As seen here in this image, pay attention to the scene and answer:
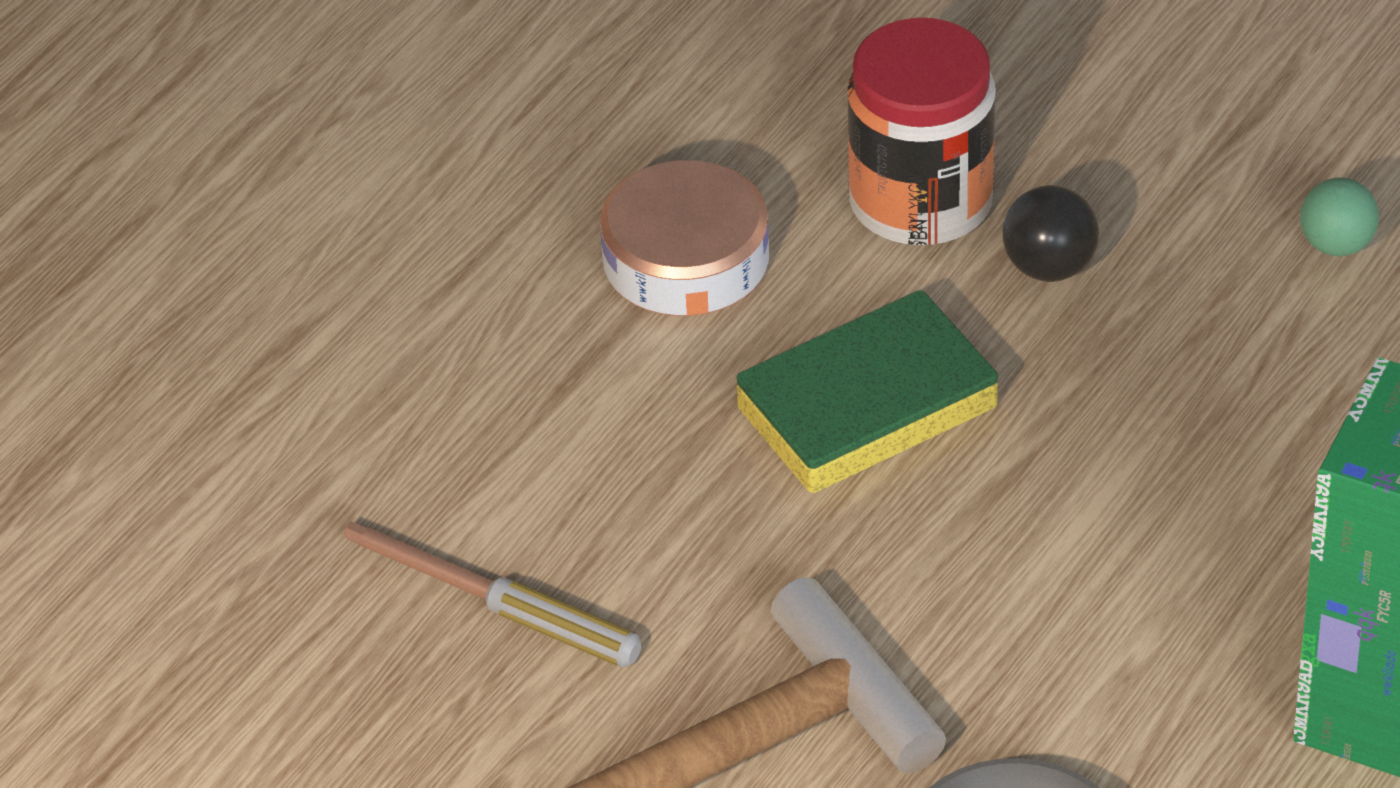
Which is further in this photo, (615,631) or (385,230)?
(385,230)

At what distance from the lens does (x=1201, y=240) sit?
2.42 meters

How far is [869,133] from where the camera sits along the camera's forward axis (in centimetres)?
237.7

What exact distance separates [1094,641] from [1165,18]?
17.22 inches

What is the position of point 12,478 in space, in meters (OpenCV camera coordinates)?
(-0.339, 0.042, 2.337)

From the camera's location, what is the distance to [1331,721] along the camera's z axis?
85.63 inches

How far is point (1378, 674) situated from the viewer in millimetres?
2137

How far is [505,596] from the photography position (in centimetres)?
225.2

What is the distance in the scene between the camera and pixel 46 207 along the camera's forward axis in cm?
246.7

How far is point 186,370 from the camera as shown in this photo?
2.38 metres

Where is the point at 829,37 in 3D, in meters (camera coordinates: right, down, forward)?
(0.069, -0.190, 2.536)

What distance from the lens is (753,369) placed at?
92.05 inches

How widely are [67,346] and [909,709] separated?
497 millimetres

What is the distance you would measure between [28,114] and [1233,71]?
2.094 feet

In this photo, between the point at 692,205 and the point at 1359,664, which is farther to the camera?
the point at 692,205

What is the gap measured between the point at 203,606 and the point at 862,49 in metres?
0.43

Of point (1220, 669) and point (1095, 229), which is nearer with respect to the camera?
point (1220, 669)
